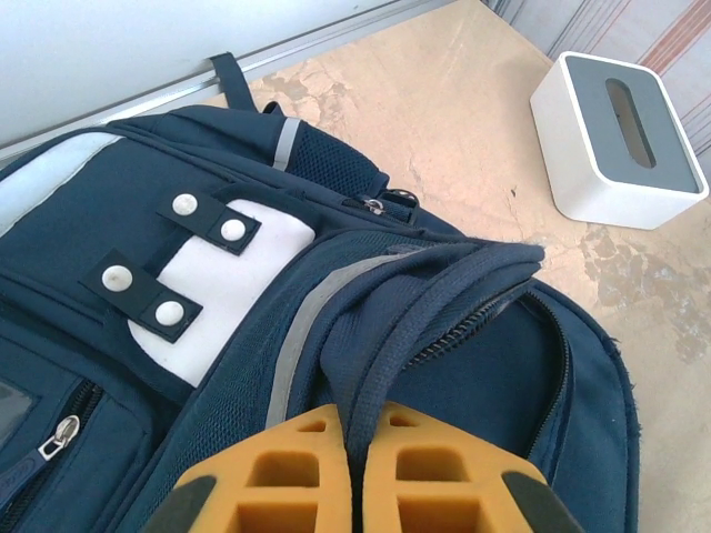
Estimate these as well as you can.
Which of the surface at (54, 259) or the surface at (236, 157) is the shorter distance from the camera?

surface at (54, 259)

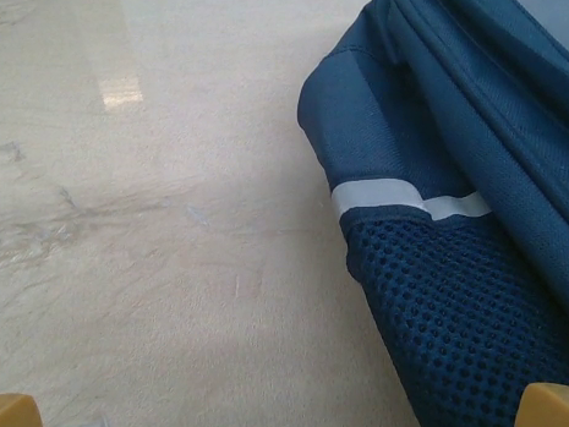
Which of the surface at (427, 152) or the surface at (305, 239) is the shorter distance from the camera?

surface at (427, 152)

